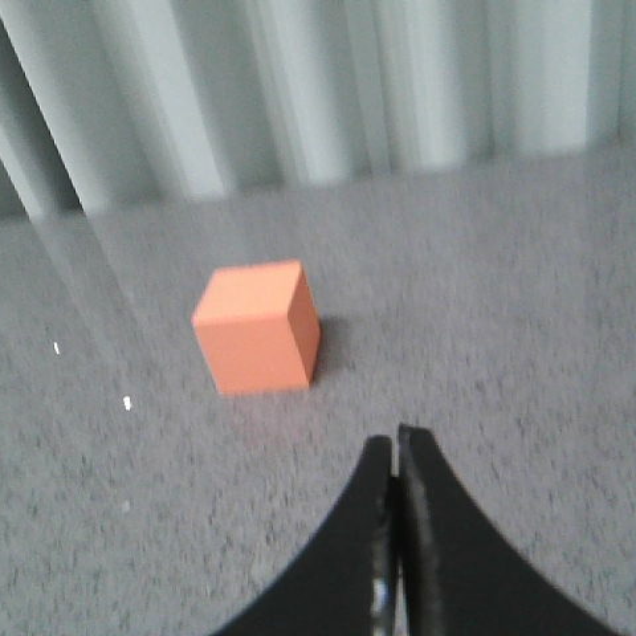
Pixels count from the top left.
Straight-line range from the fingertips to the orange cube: 0.291 m.
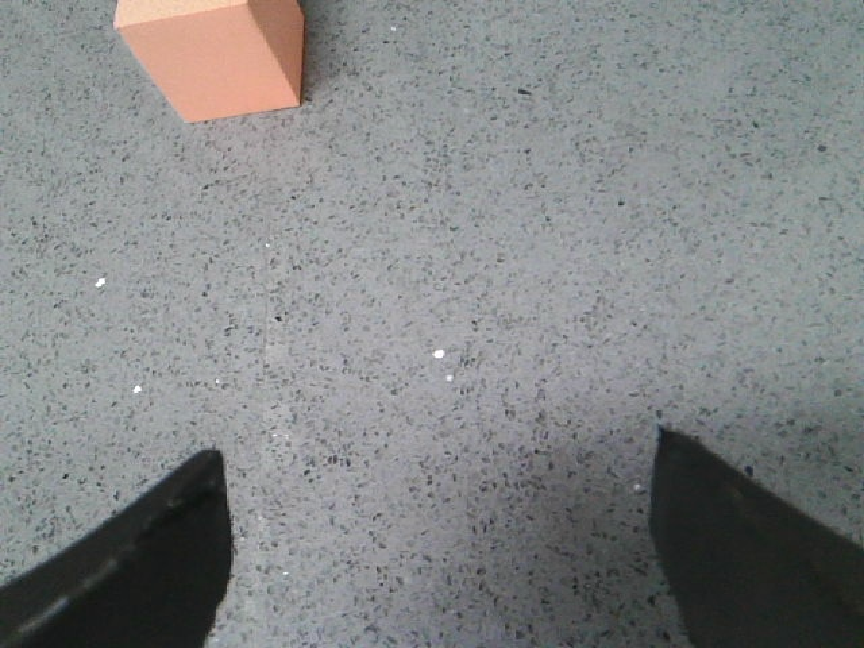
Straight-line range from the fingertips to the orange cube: 0.252 m.
